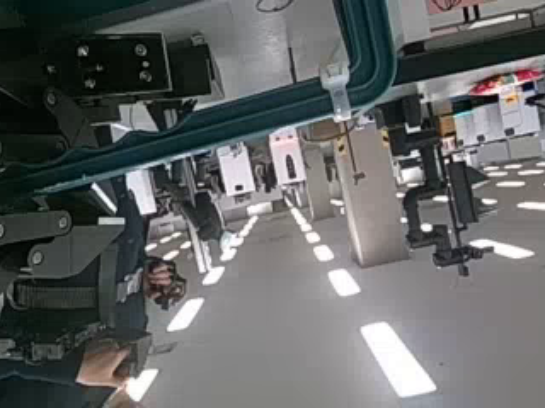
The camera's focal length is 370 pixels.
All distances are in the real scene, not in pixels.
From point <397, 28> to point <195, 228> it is 1.63 m.
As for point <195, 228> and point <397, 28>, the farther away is point <195, 228>.
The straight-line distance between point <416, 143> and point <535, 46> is 0.54 m.
